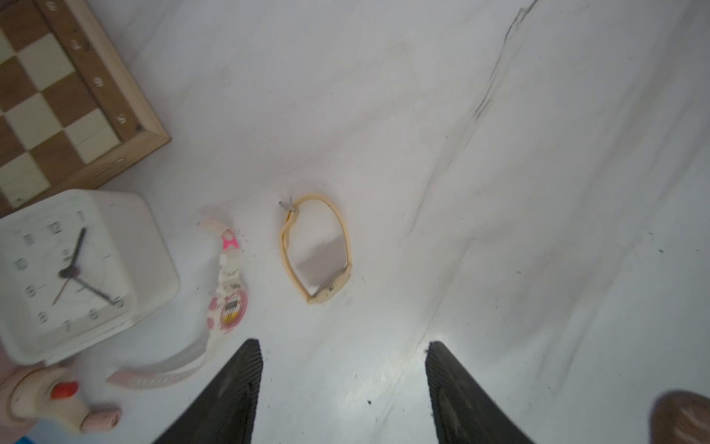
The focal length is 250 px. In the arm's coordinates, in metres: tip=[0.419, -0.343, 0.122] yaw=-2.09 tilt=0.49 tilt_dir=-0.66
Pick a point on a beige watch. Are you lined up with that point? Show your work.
Beige watch: at (327, 291)
Spot straight below the gripper: (342, 287)
Offset right in the picture: about -0.012 m
Offset up in the picture: about -0.002 m
Picture right, in the arm's axes = (cos(yaw), sin(yaw)) = (cos(-2.09), sin(-2.09)) = (-0.496, -0.868)
Picture up, in the arm's axes = (-sin(yaw), cos(yaw)) = (0.868, -0.496)
Move = offset right * picture right + offset up * picture up = -0.012 * (-0.496, -0.868) + (-0.002) * (0.868, -0.496) = (0.004, 0.011) m
New position = tip + move = (0.419, -0.343) + (0.004, 0.011) = (0.423, -0.332) m
Distance to move = sqrt(0.004^2 + 0.011^2) = 0.012 m
Lined up (within 0.02 m)? 0.012 < 0.02, so yes
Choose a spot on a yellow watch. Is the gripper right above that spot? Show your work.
Yellow watch: at (319, 249)
Spot straight below the gripper: (342, 287)
Offset right in the picture: about -0.018 m
Offset up in the picture: about 0.027 m
Picture right, in the arm's axes = (cos(yaw), sin(yaw)) = (cos(-2.09), sin(-2.09)) = (-0.496, -0.868)
Picture up, in the arm's axes = (-sin(yaw), cos(yaw)) = (0.868, -0.496)
Move = offset right * picture right + offset up * picture up = -0.018 * (-0.496, -0.868) + 0.027 * (0.868, -0.496) = (0.032, 0.002) m
New position = tip + move = (0.419, -0.343) + (0.032, 0.002) = (0.451, -0.341) m
Distance to move = sqrt(0.032^2 + 0.002^2) = 0.032 m
Lined up (within 0.02 m)? 0.032 >= 0.02, so no
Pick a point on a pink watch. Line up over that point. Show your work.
Pink watch: at (229, 307)
Spot straight below the gripper: (342, 287)
Offset right in the picture: about -0.080 m
Offset up in the picture: about -0.009 m
Picture right, in the arm's axes = (cos(yaw), sin(yaw)) = (cos(-2.09), sin(-2.09)) = (-0.496, -0.868)
Picture up, in the arm's axes = (-sin(yaw), cos(yaw)) = (0.868, -0.496)
Move = offset right * picture right + offset up * picture up = -0.080 * (-0.496, -0.868) + (-0.009) * (0.868, -0.496) = (0.032, 0.074) m
New position = tip + move = (0.419, -0.343) + (0.032, 0.074) = (0.451, -0.269) m
Distance to move = sqrt(0.032^2 + 0.074^2) = 0.081 m
Lined up before the move (within 0.02 m)? 0.081 >= 0.02, so no
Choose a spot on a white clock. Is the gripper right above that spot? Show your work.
White clock: at (76, 269)
Spot straight below the gripper: (342, 287)
Offset right in the picture: about -0.166 m
Offset up in the picture: about 0.020 m
Picture right, in the arm's axes = (cos(yaw), sin(yaw)) = (cos(-2.09), sin(-2.09)) = (-0.496, -0.868)
Picture up, in the arm's axes = (-sin(yaw), cos(yaw)) = (0.868, -0.496)
Move = offset right * picture right + offset up * picture up = -0.166 * (-0.496, -0.868) + 0.020 * (0.868, -0.496) = (0.100, 0.134) m
New position = tip + move = (0.419, -0.343) + (0.100, 0.134) = (0.519, -0.209) m
Distance to move = sqrt(0.100^2 + 0.134^2) = 0.167 m
Lined up (within 0.02 m)? 0.167 >= 0.02, so no
